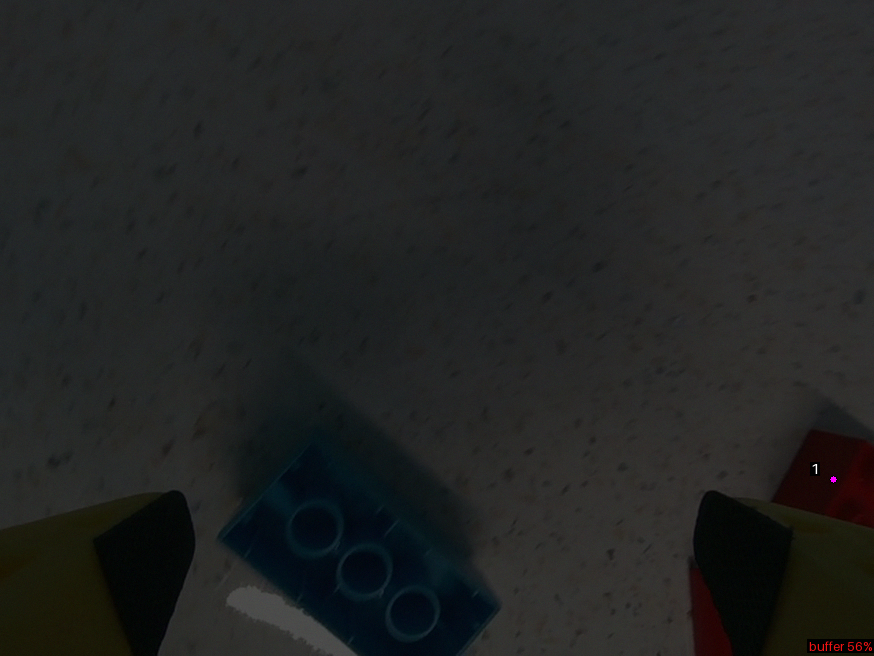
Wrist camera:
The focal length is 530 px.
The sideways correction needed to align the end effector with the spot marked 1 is 11.6 cm to the right.
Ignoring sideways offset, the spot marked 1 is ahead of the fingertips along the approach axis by 5.4 cm.
